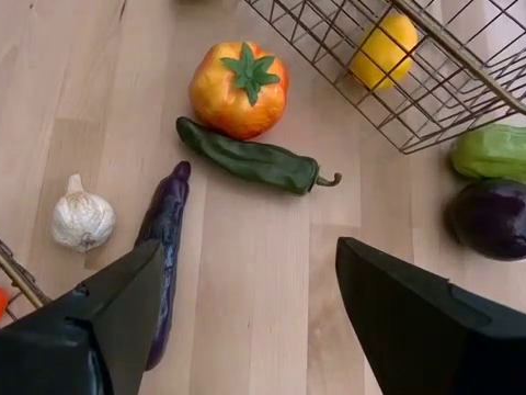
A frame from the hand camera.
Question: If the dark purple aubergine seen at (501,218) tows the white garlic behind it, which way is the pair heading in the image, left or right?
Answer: right

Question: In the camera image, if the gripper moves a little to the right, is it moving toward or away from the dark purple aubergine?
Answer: toward

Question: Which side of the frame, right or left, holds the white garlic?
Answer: left

